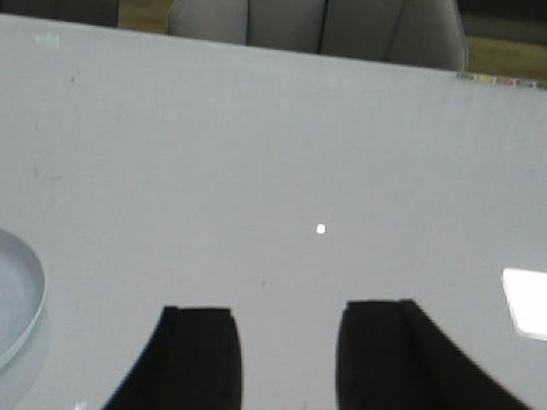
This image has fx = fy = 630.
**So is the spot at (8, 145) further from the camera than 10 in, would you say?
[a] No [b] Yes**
b

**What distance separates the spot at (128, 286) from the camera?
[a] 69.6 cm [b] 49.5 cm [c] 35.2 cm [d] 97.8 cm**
b

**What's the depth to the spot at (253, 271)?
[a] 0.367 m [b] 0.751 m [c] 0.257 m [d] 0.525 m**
d

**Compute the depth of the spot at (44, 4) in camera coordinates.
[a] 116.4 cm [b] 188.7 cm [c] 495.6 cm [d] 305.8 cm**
a

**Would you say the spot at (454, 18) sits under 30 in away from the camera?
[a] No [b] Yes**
a

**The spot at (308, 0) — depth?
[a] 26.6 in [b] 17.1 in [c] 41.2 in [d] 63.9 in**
c

